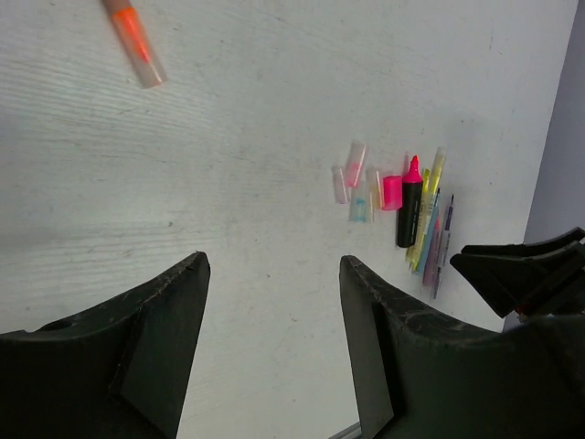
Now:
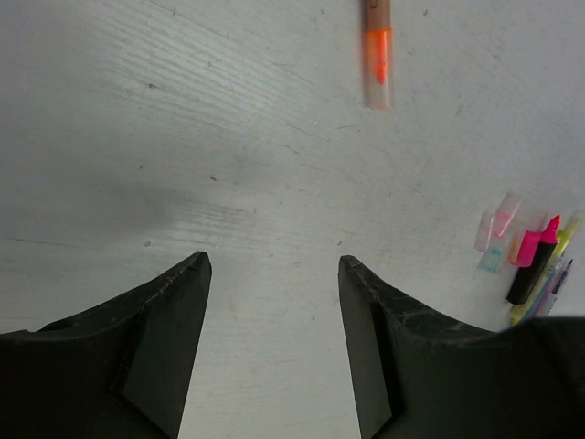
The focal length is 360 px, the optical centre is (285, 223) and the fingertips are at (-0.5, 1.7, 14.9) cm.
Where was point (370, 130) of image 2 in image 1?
[160, 109]
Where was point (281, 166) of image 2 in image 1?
[66, 161]
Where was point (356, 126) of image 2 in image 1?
[142, 108]
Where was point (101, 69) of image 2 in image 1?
out of view
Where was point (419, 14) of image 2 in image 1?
out of view
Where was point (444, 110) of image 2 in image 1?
[241, 77]
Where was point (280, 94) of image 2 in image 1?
[33, 91]
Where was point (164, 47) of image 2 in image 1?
out of view
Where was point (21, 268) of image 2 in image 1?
out of view
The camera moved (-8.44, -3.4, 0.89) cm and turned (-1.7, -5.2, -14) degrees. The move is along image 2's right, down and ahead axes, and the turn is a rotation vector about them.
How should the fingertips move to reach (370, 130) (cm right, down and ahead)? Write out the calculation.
Match in image 1: (160, 109)
Lens distortion: small
With the camera's turn undone = (160, 109) rotated by (1.7, 5.2, 14) degrees = (226, 77)
Shift in x = 226 - 370 = -144 px
Pixels from centre = 226 - 285 = -59 px
Depth = (focal length · move right - pixels from centre · move ahead) / shift = (360 · (-8.44) - (-59) · 0.89) / (-144) = (-3038.4 - (-52.51)) / (-144) = -2985.89 / (-144) = 20.7 cm
Right of the camera = (x - centre x) · depth / focal length = (370 - 285) · 20.7 / 360 = 4.9 cm
Down from the camera = (y - centre y) · depth / focal length = (130 - 223) · 20.7 / 360 = -5.3 cm
Offset = (right, down, depth) - fingertips = (4.9, -5.3, 20.7) - (-0.5, 1.7, 14.9) = (5.4, -7.0, 5.8) cm
Between the fingers? no
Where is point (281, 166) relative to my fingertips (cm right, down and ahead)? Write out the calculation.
Match in image 1: (66, 161)
Lens distortion: small
With the camera's turn undone = (66, 161) rotated by (1.7, 5.2, 14) degrees = (128, 108)
Shift in x = 128 - 281 = -153 px
Pixels from centre = 128 - 285 = -157 px
Depth = (focal length · move right - pixels from centre · move ahead) / shift = (360 · (-8.44) - (-157) · 0.89) / (-153) = (-3038.4 - (-139.73)) / (-153) = -2898.67 / (-153) = 18.9 cm
Right of the camera = (x - centre x) · depth / focal length = (281 - 285) · 18.9 / 360 = -0.2 cm
Down from the camera = (y - centre y) · depth / focal length = (166 - 223) · 18.9 / 360 = -3.0 cm
Offset = (right, down, depth) - fingertips = (-0.2, -3.0, 18.9) - (-0.5, 1.7, 14.9) = (0.3, -4.7, 4.0) cm
Between the fingers? no
